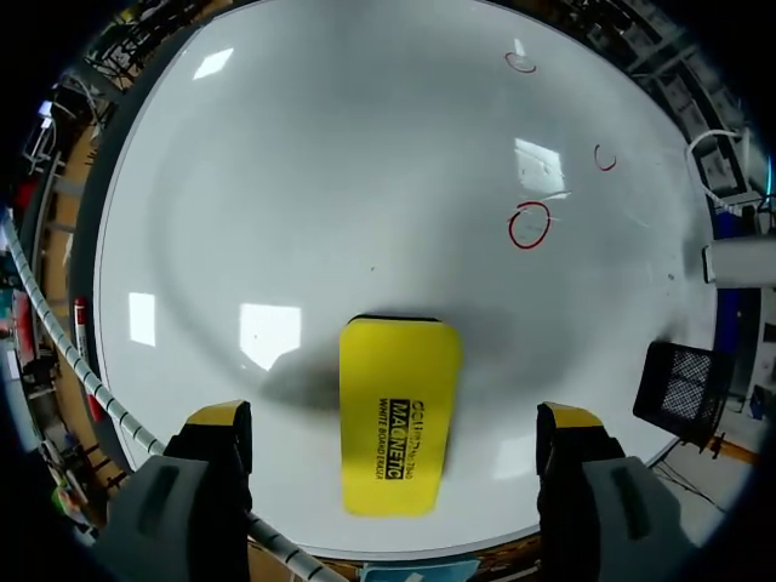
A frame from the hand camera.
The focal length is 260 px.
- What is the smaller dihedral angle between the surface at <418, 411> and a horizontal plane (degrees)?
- 1°
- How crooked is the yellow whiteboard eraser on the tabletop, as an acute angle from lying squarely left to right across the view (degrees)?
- 87°
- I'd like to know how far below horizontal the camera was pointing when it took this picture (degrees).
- 88°
